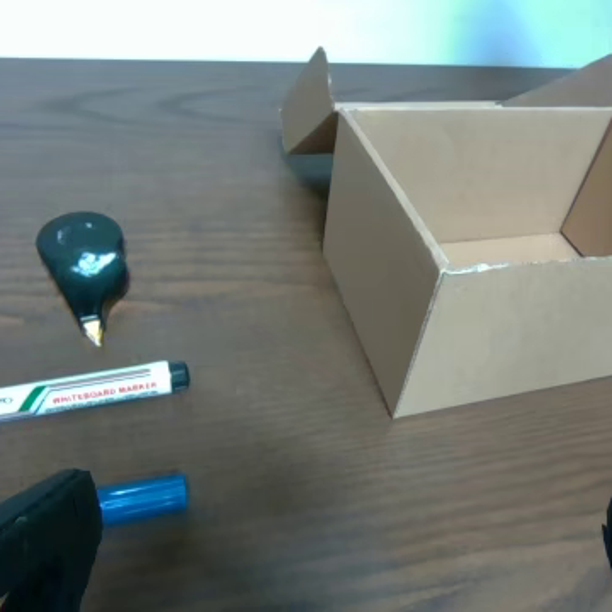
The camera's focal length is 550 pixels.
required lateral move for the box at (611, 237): Right
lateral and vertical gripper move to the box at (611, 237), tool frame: Right by 18 cm / down by 5 cm
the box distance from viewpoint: 37 cm
